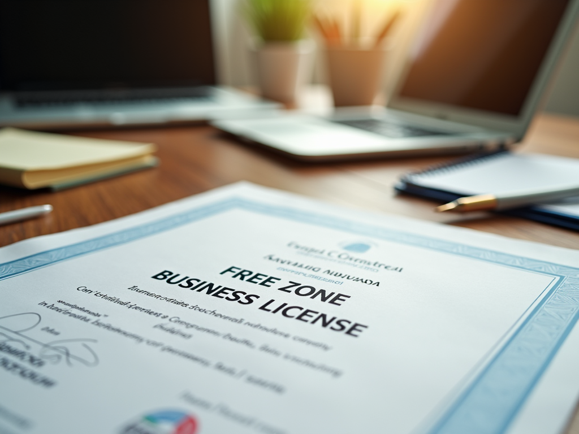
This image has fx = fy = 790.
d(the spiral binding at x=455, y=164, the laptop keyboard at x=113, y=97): 51.6 cm
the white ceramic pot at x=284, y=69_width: 9.2 cm
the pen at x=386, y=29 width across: 1.0 cm
